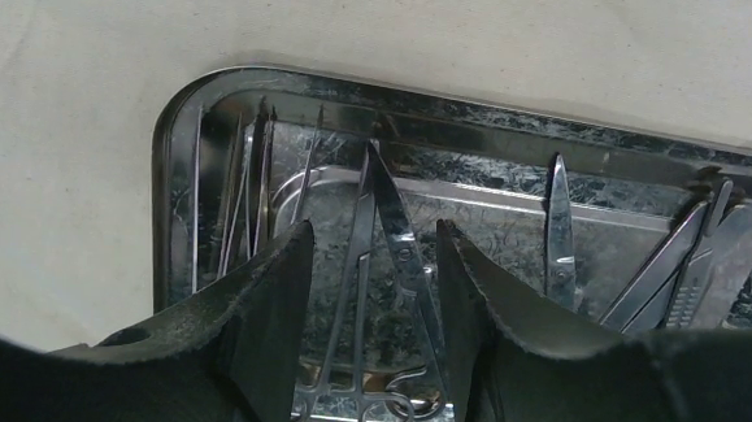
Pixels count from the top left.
Measured along the approach axis, the fingertips are short of the tray at (468, 161) by 3.1 centimeters.
Measured sideways from the fingers, the position of the tray at (468, 161) is 3.1 centimeters right.
